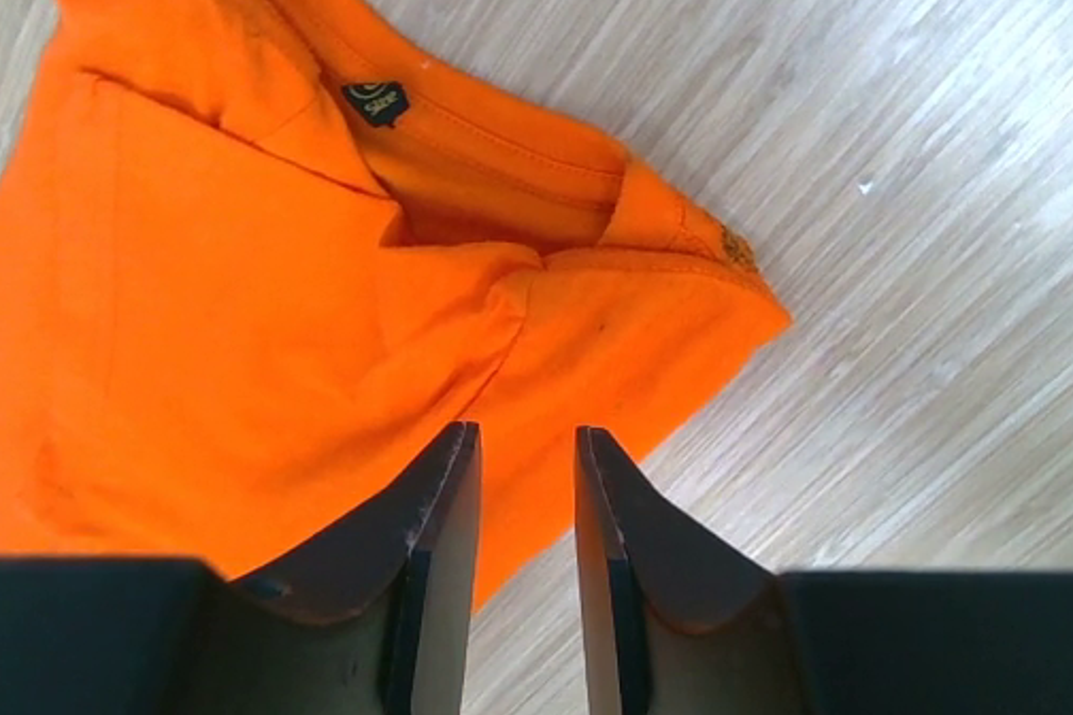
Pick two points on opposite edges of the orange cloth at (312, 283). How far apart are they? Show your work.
Physical span ≈ 23.2 cm
Endpoints: (1, 183), (696, 407)
Apparent span = sqrt((696 - 1)^2 + (407 - 183)^2) = 730 px
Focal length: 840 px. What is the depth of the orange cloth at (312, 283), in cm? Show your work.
Distance = focal length * physical span / apparent span = 840 * 23.2 / 730 = 26.7 cm
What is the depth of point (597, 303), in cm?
22.5
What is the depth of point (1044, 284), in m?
0.21
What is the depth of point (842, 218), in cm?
21.9
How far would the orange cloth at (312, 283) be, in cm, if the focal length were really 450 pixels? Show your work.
Distance = focal length * physical span / apparent span = 450 * 23.2 / 730 = 14.3 cm
